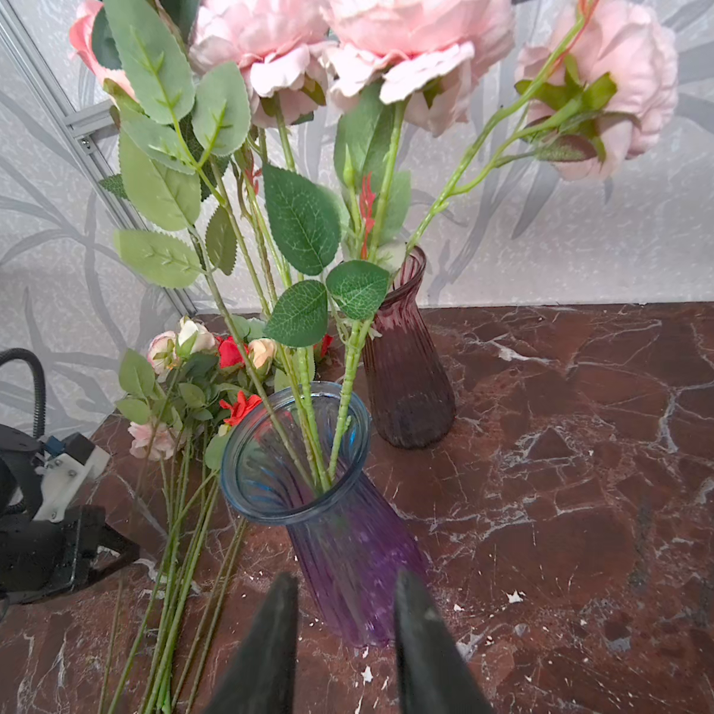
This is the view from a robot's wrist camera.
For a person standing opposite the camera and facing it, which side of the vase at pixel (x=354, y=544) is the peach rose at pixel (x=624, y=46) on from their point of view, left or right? left
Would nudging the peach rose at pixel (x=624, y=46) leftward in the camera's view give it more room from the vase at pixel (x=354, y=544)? no
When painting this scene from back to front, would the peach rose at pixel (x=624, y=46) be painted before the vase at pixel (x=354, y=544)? no
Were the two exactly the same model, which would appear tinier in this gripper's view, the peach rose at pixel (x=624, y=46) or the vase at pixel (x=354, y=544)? the vase
